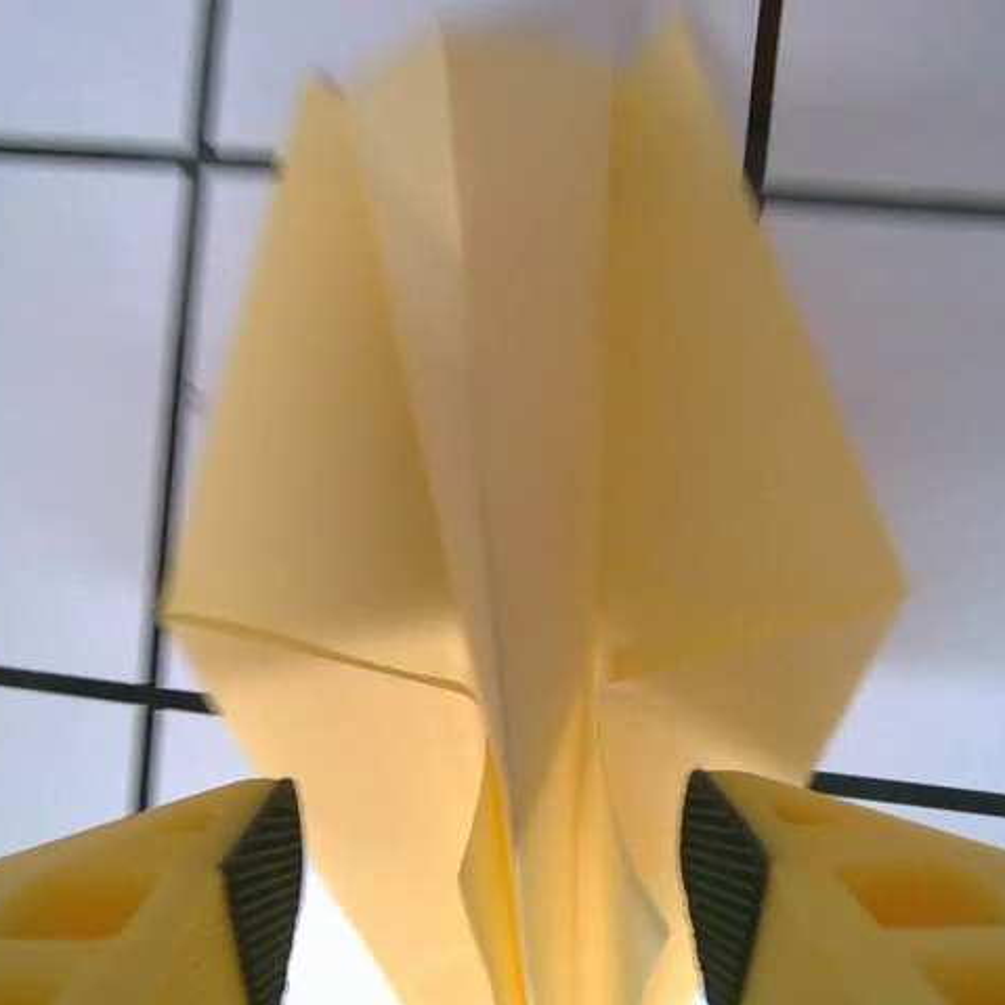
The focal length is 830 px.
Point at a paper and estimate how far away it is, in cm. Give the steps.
Pixel: (538, 554)
Opposite edges: (196, 664), (834, 406)
Size in pixels = √((834 − 196)² + (664 − 406)²) = 688 px
Real size ≈ 12.2 cm
Depth = focal length × real size / size in pixels = 830 × 12.2 / 688 = 14.7 cm
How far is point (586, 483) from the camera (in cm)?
14.2
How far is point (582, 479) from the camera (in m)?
0.141
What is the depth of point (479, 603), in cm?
13.6
